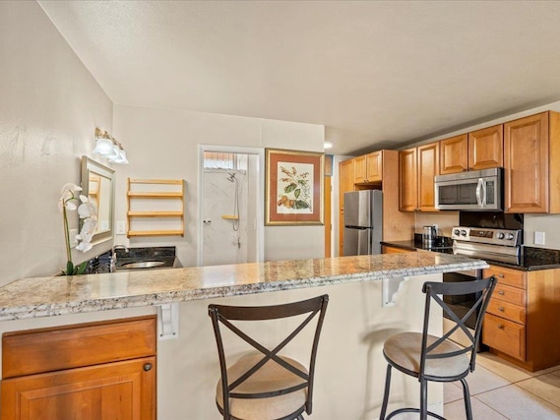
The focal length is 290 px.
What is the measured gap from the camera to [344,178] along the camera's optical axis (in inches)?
198

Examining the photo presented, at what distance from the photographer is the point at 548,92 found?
2398mm

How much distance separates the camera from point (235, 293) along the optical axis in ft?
3.68

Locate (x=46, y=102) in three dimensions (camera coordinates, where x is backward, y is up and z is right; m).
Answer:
(-1.57, 0.56, -1.22)

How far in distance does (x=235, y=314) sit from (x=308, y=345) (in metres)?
0.73

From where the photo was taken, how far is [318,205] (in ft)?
11.4

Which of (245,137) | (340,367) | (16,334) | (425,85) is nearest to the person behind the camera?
(16,334)

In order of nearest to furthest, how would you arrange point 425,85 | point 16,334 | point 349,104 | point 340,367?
point 16,334 → point 340,367 → point 425,85 → point 349,104

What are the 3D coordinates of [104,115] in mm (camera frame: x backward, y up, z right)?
(-2606, 831, -1533)

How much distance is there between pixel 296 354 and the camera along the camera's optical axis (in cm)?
148

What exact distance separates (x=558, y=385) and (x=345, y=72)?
2.97 m

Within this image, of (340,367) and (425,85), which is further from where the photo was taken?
(425,85)

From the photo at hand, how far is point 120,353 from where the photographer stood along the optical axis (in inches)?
46.2

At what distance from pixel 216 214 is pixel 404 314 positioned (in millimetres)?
2759

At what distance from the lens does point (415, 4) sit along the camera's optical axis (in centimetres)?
138

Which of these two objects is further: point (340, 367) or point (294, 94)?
point (294, 94)

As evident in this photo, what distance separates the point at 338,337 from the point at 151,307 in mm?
962

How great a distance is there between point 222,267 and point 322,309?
673 millimetres

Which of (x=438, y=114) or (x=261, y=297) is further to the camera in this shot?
(x=438, y=114)

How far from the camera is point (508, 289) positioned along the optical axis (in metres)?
2.46

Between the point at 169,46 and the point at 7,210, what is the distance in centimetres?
126

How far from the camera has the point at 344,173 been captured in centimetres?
503

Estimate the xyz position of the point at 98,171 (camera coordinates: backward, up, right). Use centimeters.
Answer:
(-233, 30, -141)
